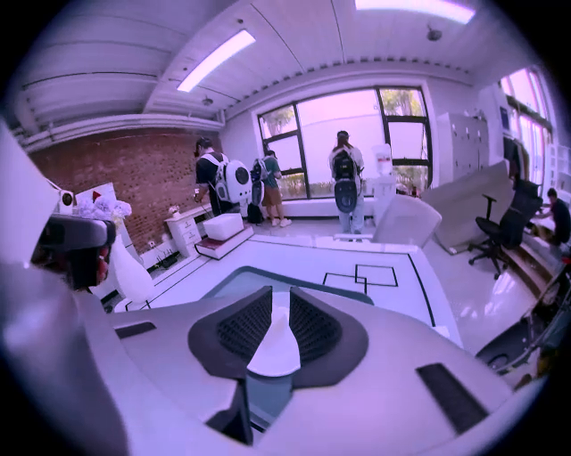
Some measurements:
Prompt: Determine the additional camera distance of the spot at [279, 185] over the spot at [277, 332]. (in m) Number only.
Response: 3.05

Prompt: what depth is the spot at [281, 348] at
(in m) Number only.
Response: 0.17

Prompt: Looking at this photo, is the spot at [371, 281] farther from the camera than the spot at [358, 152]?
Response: no

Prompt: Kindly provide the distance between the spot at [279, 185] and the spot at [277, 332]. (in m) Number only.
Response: 3.28

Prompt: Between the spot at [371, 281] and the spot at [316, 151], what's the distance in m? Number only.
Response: 2.95

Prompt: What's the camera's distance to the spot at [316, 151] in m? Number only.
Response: 2.62

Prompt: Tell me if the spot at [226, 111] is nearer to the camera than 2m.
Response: no

